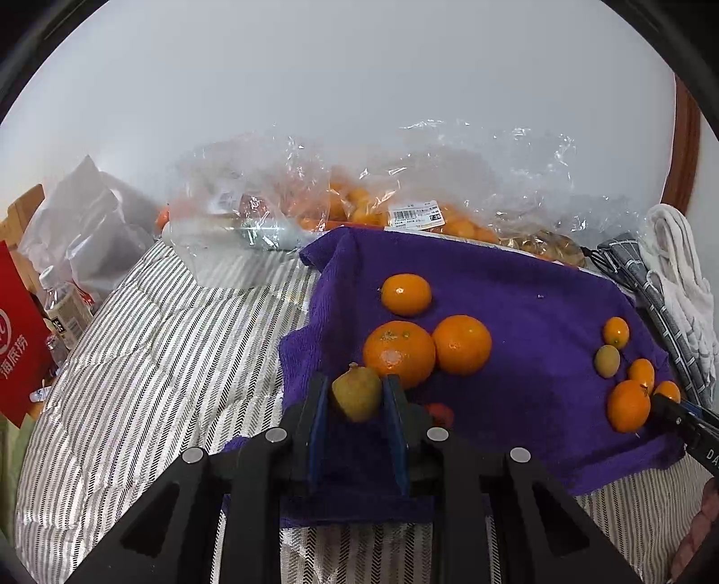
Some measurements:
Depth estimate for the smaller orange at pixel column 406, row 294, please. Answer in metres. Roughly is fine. around 0.19 metres
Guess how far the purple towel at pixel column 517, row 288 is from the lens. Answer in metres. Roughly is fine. around 0.24 metres
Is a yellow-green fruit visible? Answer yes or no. yes
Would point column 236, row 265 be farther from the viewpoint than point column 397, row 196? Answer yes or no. no
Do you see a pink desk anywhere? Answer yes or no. no
